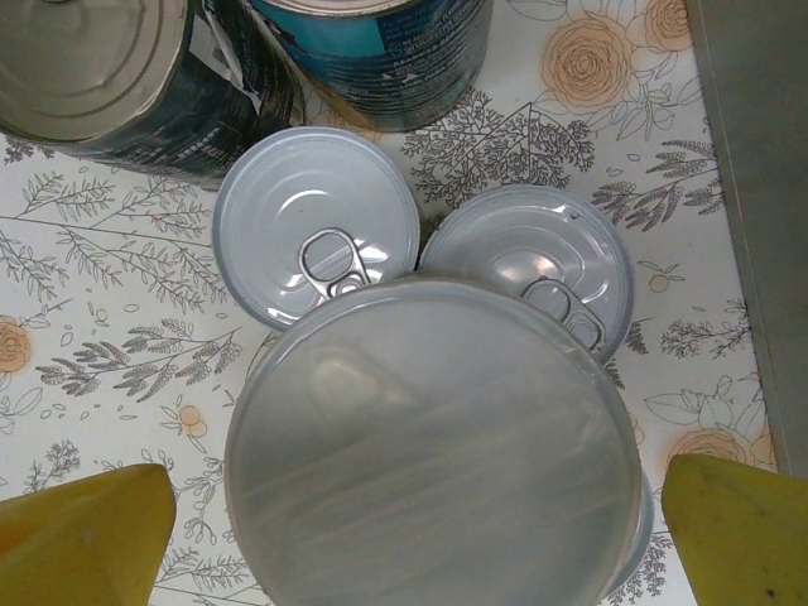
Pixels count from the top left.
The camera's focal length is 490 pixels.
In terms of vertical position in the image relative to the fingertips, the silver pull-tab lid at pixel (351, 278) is further up.
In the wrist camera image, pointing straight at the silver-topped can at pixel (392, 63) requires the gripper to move up.
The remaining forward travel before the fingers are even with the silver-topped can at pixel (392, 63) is 10 cm.
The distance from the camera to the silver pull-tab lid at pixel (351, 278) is 17 cm.
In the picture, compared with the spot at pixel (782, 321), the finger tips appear lower.
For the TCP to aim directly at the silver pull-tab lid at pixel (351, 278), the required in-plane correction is 2 cm left and 0 cm up.
